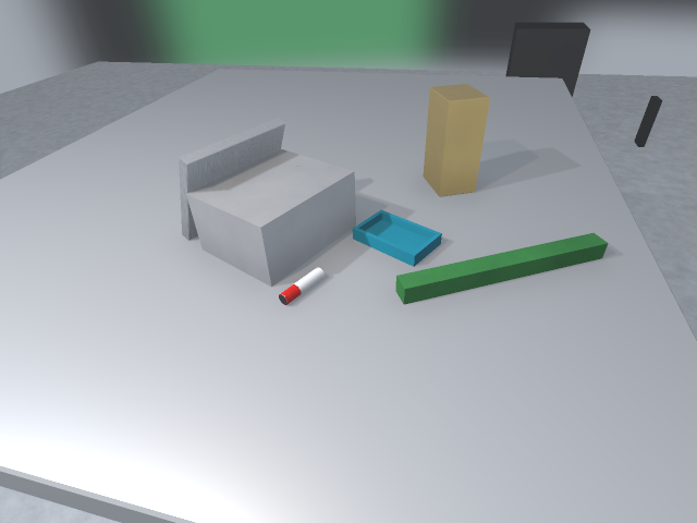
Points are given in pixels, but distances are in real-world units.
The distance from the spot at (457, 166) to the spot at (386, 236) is 0.122 metres.
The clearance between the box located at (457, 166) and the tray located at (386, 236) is 0.077 metres.
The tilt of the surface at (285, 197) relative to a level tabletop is 0°.
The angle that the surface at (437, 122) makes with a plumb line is 0°.
